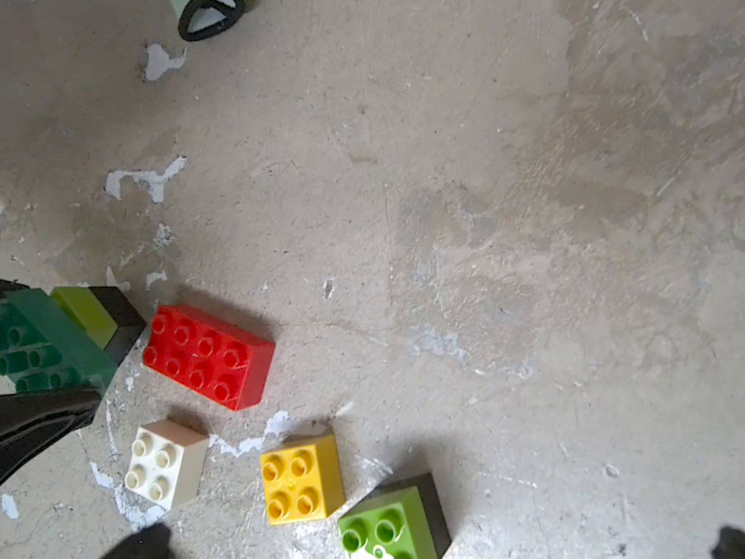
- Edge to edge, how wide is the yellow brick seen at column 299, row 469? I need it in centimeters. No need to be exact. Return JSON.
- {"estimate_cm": 4}
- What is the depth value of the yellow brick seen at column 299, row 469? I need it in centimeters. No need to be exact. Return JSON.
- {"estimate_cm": 26}
